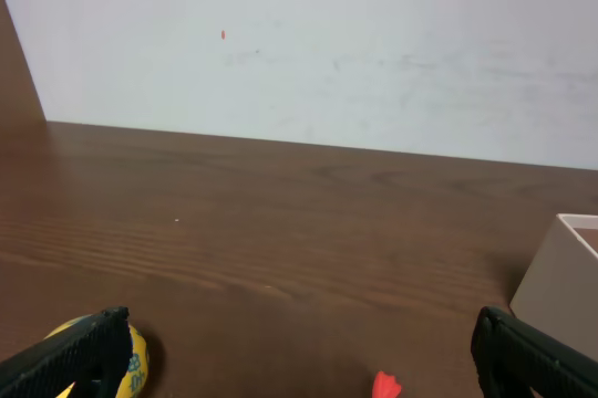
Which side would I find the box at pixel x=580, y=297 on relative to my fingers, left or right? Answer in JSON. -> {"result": "right"}
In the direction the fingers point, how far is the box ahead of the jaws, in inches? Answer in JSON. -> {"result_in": 4.5}
